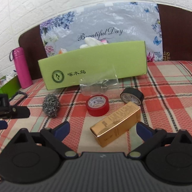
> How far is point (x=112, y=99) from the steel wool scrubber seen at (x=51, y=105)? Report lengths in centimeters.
Somewhere around 13.6 cm.
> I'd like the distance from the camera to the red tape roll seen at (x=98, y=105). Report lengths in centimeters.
Depth: 21.0 cm.
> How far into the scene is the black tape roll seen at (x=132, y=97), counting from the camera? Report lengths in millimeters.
I'd estimate 204 mm.
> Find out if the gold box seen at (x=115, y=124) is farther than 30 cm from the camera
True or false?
False
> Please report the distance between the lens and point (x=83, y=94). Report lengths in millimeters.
It's about 278 mm away.
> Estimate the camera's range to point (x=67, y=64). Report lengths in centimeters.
About 25.6 cm.
